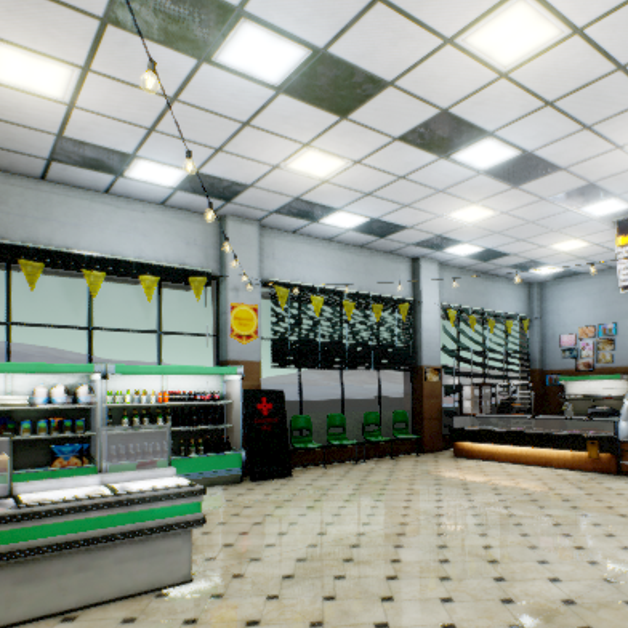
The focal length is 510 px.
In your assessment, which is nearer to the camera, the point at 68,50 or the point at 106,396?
the point at 68,50

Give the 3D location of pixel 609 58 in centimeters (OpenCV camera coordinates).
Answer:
(312, -265, 536)

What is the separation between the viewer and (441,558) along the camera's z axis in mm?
4400

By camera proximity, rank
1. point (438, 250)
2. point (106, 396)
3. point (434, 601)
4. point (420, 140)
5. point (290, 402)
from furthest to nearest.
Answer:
1. point (290, 402)
2. point (438, 250)
3. point (106, 396)
4. point (420, 140)
5. point (434, 601)

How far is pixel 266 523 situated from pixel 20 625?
2.91 m

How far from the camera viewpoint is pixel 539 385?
1519 cm

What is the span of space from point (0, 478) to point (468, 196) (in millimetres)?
8328

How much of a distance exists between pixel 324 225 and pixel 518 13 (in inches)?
247

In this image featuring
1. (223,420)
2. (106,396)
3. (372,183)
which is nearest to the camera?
(106,396)

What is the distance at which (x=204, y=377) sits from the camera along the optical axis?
9.80 m

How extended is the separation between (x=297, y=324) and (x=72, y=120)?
5.31 m

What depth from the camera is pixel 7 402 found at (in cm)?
787

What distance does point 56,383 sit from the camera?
27.8 ft

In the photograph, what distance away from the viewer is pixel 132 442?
29.5 feet

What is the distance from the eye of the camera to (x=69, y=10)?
5.30 metres

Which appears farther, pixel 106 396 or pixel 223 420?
pixel 223 420

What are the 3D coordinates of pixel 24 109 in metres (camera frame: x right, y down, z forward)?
(-3.35, -2.35, 7.03)

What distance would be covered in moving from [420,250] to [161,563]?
9.90 metres

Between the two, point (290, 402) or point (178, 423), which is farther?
point (290, 402)

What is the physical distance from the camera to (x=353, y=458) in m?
10.9

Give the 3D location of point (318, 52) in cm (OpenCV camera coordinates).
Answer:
(10, -259, 561)

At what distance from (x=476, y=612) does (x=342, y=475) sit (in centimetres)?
641

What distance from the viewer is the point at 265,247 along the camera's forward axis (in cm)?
1104
